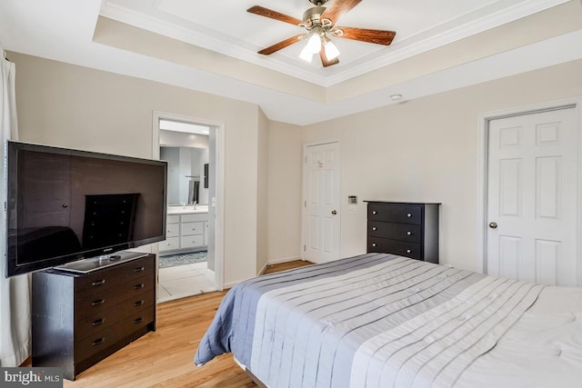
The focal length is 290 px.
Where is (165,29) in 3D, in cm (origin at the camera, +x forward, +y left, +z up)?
(260, 112, 147)

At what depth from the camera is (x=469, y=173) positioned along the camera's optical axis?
3150 millimetres

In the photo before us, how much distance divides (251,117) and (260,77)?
2.29 ft

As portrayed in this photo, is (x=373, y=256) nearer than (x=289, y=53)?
Yes

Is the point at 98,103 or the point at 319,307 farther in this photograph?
the point at 98,103

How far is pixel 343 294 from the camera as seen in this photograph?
5.43 feet

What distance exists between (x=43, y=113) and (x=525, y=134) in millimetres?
4458

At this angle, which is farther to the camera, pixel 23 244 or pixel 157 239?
pixel 157 239

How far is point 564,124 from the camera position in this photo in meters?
2.62

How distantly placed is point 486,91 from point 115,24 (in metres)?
3.55

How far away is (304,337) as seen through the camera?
135 cm

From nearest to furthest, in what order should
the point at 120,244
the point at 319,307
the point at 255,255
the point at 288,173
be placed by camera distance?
1. the point at 319,307
2. the point at 120,244
3. the point at 255,255
4. the point at 288,173

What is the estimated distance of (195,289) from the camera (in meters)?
3.68

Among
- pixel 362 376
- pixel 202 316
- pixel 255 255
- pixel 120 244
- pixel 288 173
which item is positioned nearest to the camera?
pixel 362 376

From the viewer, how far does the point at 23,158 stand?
70.1 inches

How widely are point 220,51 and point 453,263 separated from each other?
3.38m

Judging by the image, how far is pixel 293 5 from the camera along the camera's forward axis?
7.56 ft

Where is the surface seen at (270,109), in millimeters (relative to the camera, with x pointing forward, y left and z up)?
(4141, 291, 1201)

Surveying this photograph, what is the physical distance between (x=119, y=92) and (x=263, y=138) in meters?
1.89

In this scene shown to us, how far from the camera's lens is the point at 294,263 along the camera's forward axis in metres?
4.95

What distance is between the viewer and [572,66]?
2.55 m

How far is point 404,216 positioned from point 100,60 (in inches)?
134

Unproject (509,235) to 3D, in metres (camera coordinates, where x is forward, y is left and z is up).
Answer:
(2.93, -2.19, -0.42)
